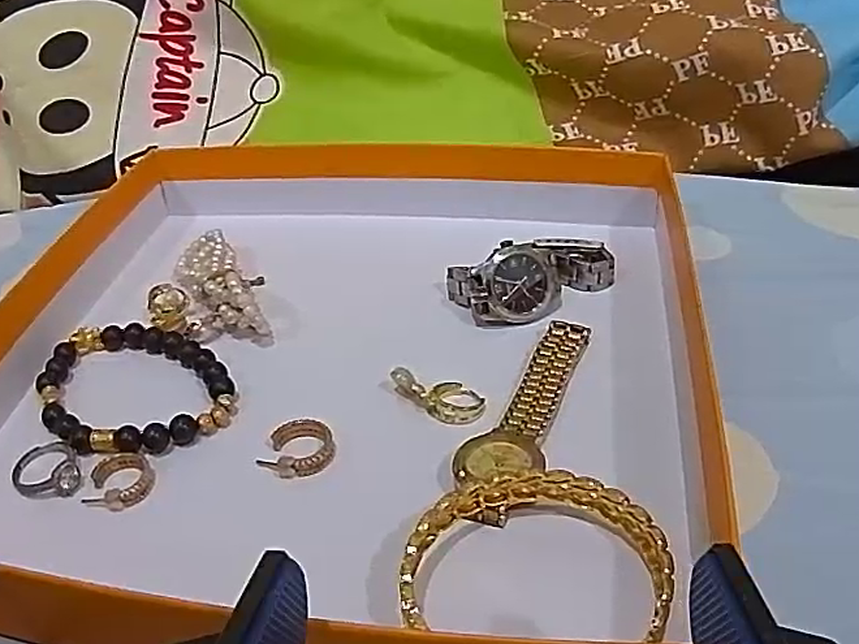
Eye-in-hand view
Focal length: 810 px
* **measured depth of the orange box:** 30 centimeters
* **distance the orange box at pixel x=352, y=237 to the gold watch at pixel x=496, y=454:** 13 centimeters
* **measured depth of the silver watch at pixel x=518, y=284:** 25 centimeters
